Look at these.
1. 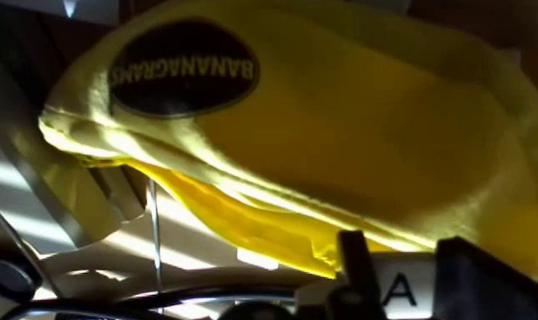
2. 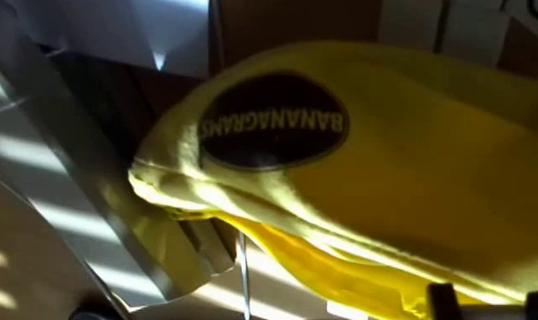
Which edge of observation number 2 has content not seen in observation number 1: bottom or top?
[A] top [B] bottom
[A]
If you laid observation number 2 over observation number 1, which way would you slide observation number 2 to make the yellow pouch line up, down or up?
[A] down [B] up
[B]
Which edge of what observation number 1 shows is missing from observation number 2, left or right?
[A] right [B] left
[A]
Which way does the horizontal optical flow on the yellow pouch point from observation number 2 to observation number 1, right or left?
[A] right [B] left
[B]
